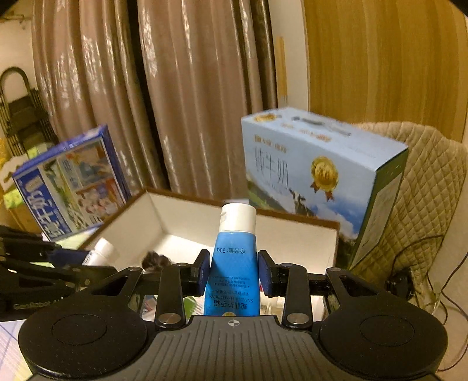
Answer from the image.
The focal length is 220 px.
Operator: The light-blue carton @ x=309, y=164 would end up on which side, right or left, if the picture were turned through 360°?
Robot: Right
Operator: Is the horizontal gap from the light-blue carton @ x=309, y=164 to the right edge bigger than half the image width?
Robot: No
